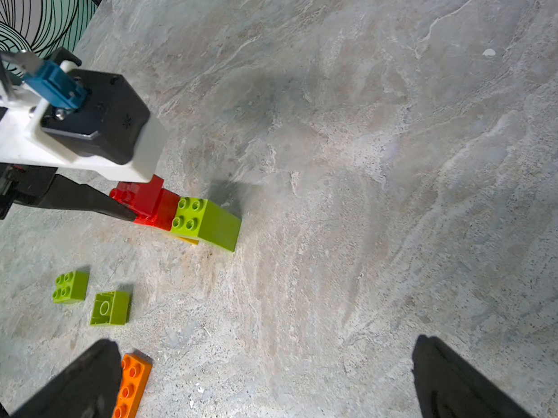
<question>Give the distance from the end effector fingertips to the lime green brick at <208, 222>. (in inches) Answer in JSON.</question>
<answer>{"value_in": 7.0}</answer>
